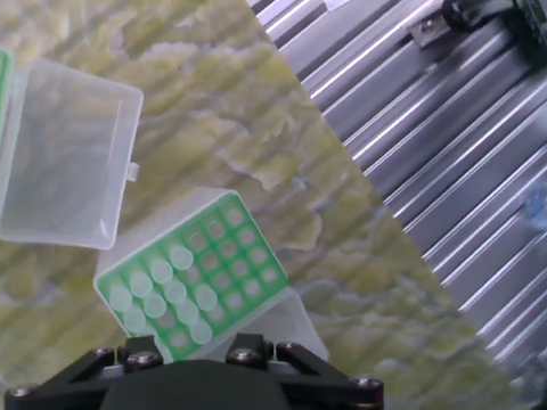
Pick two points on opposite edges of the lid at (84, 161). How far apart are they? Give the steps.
Actual size ~ 9.7 cm
Edge pixels: (3, 145), (136, 172)
Apparent size = sqrt((136 - 3)**2 + (172 - 145)**2) = 136 px
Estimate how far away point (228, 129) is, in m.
0.511
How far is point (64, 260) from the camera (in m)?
0.490
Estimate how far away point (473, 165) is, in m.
0.576
